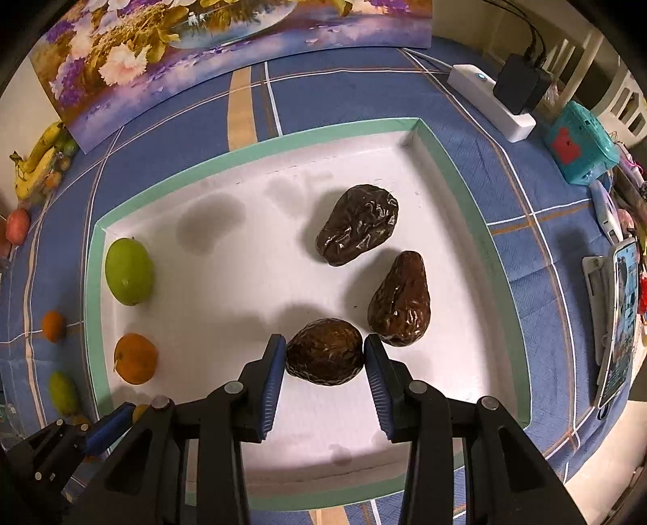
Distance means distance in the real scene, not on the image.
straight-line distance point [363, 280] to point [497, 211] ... 5.1 in.
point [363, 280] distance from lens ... 6.0 in.
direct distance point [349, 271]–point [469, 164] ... 5.7 in.
